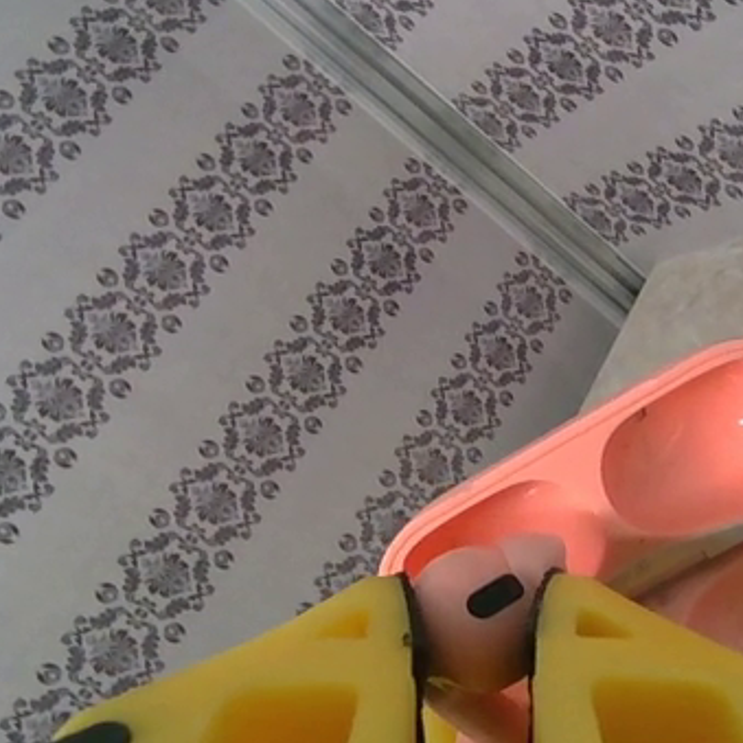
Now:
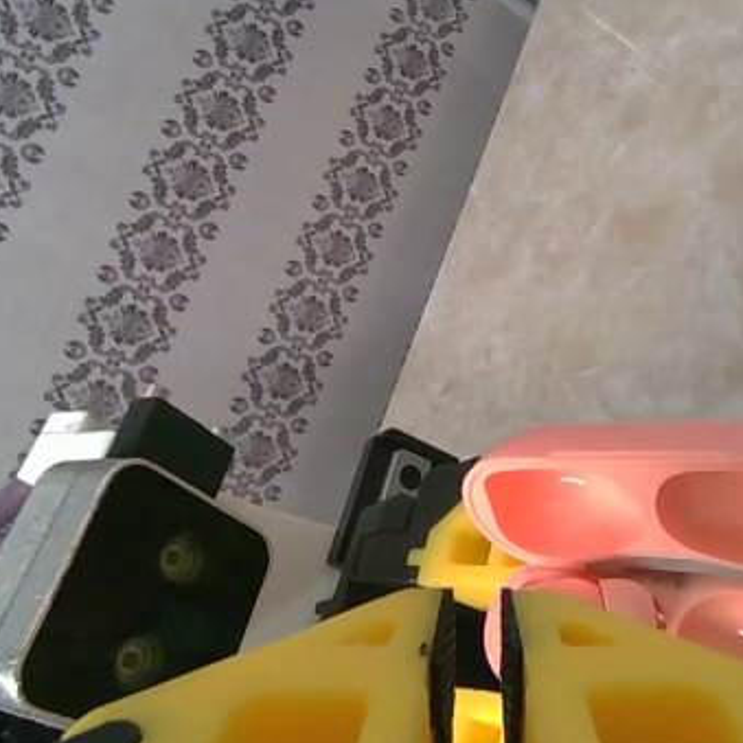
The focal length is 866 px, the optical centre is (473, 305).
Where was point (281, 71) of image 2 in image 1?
[371, 345]
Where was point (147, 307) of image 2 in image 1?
[190, 559]
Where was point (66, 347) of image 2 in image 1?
[99, 588]
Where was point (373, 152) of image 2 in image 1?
[449, 435]
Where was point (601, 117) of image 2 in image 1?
hidden
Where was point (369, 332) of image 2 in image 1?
hidden
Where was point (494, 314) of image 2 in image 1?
hidden
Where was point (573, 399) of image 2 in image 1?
hidden
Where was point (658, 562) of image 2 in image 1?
moved
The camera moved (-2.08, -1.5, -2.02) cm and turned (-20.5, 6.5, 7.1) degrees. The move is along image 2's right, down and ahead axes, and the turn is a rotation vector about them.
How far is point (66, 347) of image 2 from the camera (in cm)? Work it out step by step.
In image 1: (99, 588)
Lens distortion: small
With the camera's turn undone = (99, 588) rotated by (20.5, -6.5, -7.1) degrees = (22, 325)
Shift in x = 22 − 66 = -44 px
Pixels from centre = 22 − 473 = -451 px
Depth = (focal length × move right − pixels from centre × move ahead) ÷ shift = (866 × (-2.08) − (-451) × (-2.02)) ÷ (-44) = (-1801.28 − 911.02) ÷ (-44) = -2712.3 ÷ (-44) = 61.6 cm
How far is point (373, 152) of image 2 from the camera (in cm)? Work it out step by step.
In image 1: (449, 435)
Lens distortion: small
With the camera's turn undone = (449, 435) rotated by (20.5, -6.5, -7.1) degrees = (345, 130)
Shift in x = 345 − 373 = -28 px
Pixels from centre = 345 − 473 = -128 px
Depth = (focal length × move right − pixels from centre × move ahead) ÷ shift = (866 × (-2.08) − (-128) × (-2.02)) ÷ (-28) = (-1801.28 − 258.56) ÷ (-28) = -2059.84 ÷ (-28) = 73.6 cm
